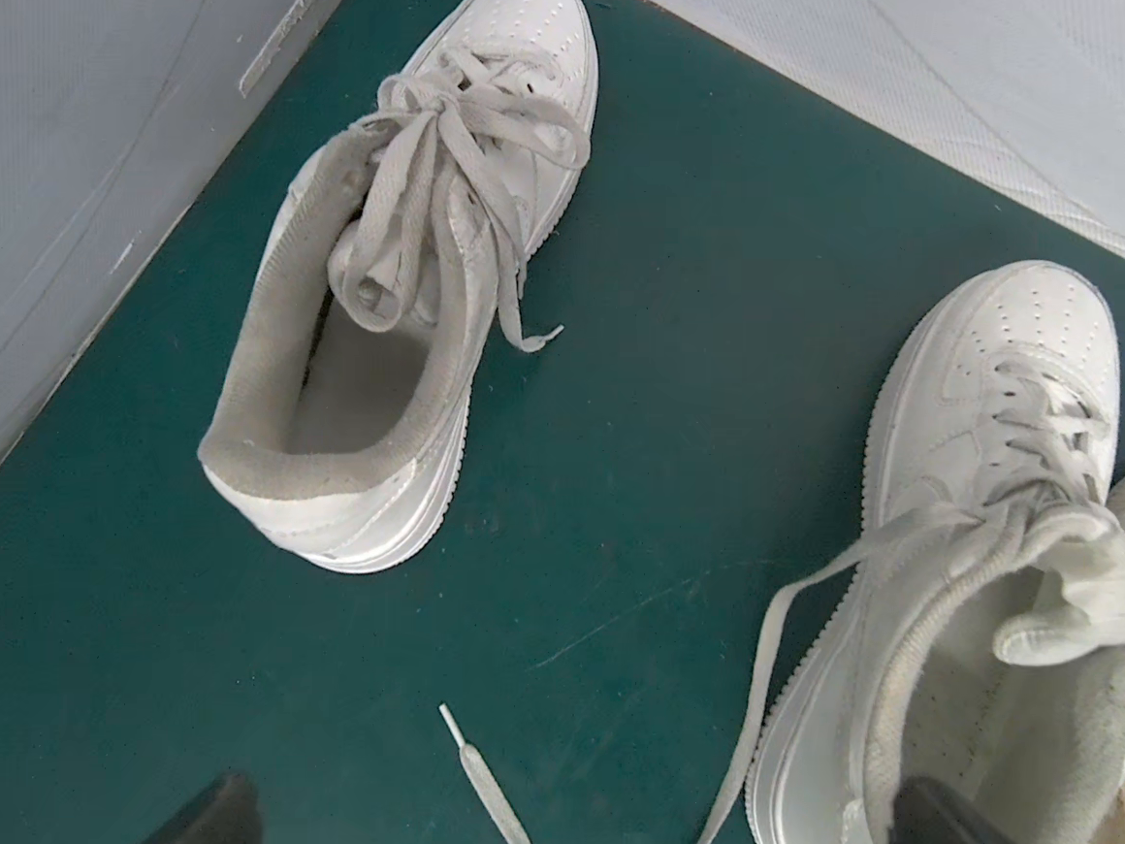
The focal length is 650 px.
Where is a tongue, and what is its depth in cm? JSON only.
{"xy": [1101, 603], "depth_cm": 18.1}
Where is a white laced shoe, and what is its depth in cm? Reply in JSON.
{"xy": [1036, 680], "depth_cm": 21.7}
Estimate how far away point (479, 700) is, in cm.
27.3
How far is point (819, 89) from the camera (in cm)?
35.9
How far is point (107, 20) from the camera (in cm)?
27.8
